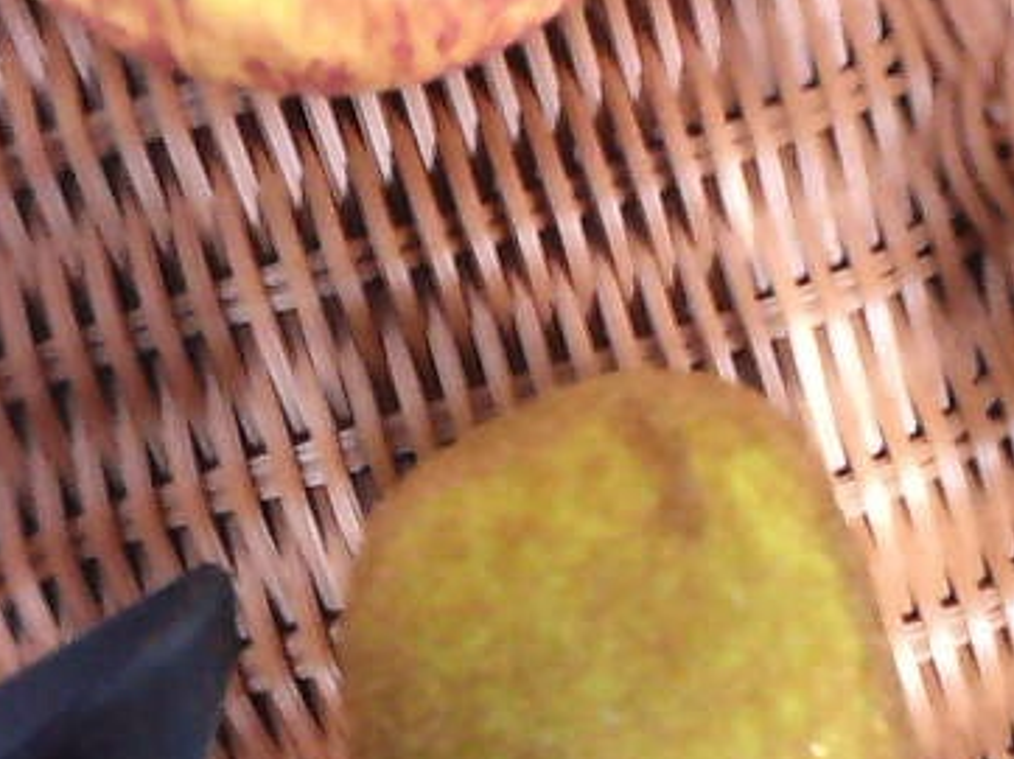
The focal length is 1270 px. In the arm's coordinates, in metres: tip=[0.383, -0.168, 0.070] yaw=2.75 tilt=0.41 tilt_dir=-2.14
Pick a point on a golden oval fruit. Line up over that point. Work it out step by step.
Golden oval fruit: at (637, 690)
Where the gripper would land: (672, 593)
Error right in the picture ~ -0.004 m
Error up in the picture ~ -0.006 m
Picture right, in the arm's axes = (cos(yaw), sin(yaw)) = (cos(2.75), sin(2.75)) = (-0.924, 0.382)
Picture up, in the arm's axes = (-sin(yaw), cos(yaw)) = (-0.382, -0.924)
Move = error right * picture right + error up * picture up = -0.004 * (-0.924, 0.382) + (-0.006) * (-0.382, -0.924) = (0.006, 0.004) m
Target = tip + move = (0.383, -0.168) + (0.006, 0.004) = (0.389, -0.164) m
Length of the move = sqrt(0.006**2 + 0.004**2) = 0.007 m
Already lined up (within 0.02 m)? 0.007 < 0.02, so yes
